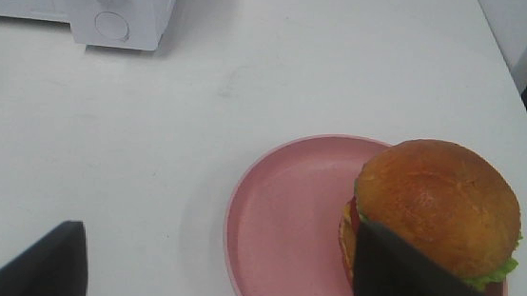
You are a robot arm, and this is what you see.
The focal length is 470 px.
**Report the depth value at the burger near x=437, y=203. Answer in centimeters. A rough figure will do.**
27 cm.

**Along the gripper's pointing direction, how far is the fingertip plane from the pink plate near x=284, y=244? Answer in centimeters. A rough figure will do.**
22 cm.

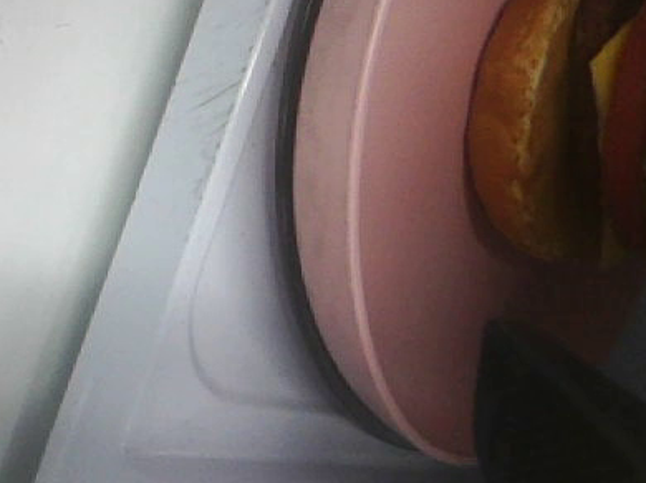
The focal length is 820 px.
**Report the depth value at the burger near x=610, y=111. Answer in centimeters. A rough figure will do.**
24 cm.

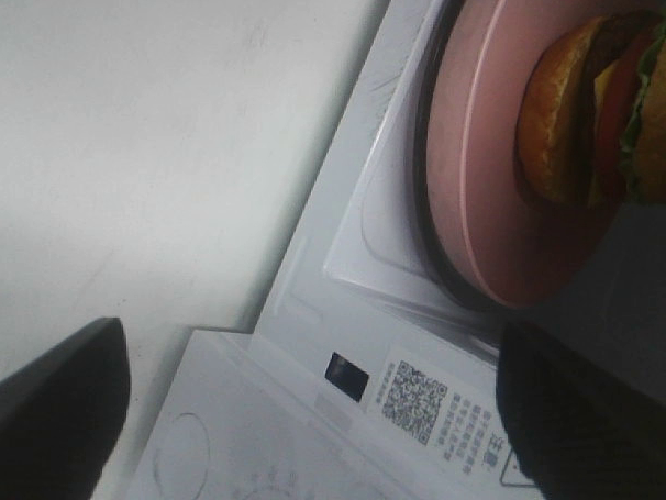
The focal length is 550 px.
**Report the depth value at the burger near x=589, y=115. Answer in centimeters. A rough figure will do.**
29 cm.

